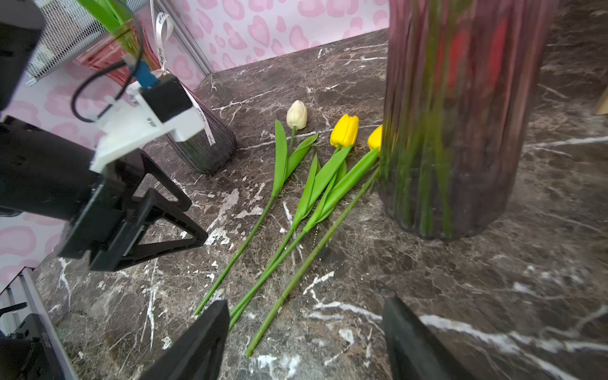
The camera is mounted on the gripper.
Relative to the end effector, the leafless stem falls on the right.
For the jaws to reach the cream tulip, they need to travel 11 mm to the left, 35 mm up and 307 mm forward.
Only counting the approach direction, the leafless stem is forward of the fingertip plane by 114 mm.
